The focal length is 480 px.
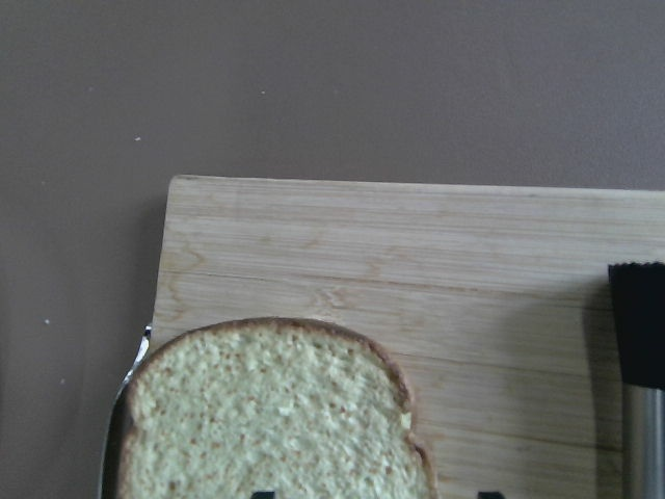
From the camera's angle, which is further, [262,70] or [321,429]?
[262,70]

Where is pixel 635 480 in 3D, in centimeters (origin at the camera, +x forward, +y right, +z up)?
(14.0, 8.8, -6.8)

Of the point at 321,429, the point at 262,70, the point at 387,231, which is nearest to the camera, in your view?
the point at 321,429

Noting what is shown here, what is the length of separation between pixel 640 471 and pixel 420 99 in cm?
15.2

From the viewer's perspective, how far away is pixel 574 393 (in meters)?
0.160

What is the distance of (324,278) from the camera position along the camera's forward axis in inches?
7.19

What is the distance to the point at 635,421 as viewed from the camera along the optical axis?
140 millimetres

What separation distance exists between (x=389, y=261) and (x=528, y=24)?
0.379ft

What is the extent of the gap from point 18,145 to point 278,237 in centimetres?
15.6

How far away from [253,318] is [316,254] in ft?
0.115

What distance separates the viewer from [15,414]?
0.223 meters

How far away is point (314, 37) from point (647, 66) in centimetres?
13.7

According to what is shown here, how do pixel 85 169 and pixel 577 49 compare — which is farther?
pixel 85 169

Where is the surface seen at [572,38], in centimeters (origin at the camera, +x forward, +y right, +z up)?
(19.3, 9.6, 8.4)

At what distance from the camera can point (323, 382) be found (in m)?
0.155

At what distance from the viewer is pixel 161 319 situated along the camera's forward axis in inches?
7.64

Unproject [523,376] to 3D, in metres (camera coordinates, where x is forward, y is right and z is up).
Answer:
(0.164, 0.065, -0.044)

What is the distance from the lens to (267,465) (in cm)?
15.6

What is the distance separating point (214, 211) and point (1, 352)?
133mm

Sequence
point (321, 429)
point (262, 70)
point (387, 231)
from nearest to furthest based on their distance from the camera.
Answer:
point (321, 429) < point (387, 231) < point (262, 70)

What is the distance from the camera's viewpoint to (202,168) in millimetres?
219

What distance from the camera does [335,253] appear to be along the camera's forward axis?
0.183 meters
